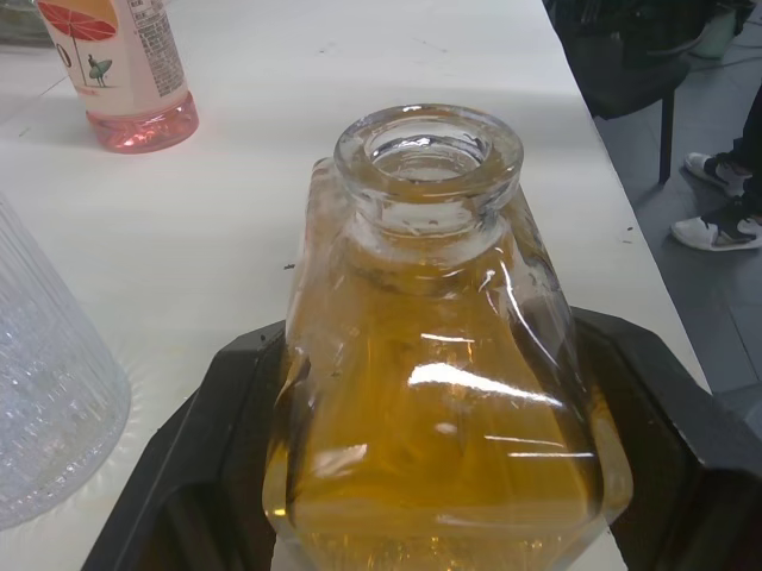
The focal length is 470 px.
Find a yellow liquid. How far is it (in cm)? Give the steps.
Location: (491, 425)
Edge pixels: (278, 402), (585, 402)
Apparent size = 585 - 278 = 307 px
True size: about 4.8 cm
Depth = focal length * true size / apparent size = 470 * 4.8 / 307 = 7.3 cm
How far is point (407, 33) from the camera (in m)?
0.42
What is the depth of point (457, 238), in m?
0.08
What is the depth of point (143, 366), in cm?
17.6
